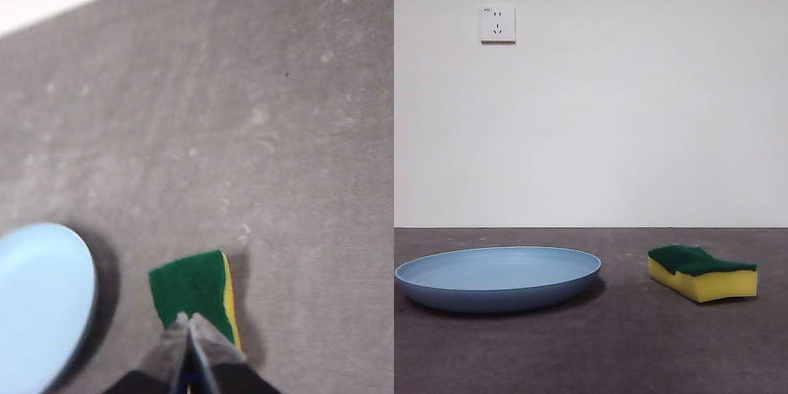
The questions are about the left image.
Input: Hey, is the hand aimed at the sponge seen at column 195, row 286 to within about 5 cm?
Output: no
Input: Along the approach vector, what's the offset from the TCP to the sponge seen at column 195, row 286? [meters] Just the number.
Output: 0.207
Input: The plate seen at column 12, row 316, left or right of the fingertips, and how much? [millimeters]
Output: left: 182
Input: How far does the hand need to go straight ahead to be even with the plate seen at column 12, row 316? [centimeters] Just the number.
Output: 29.7
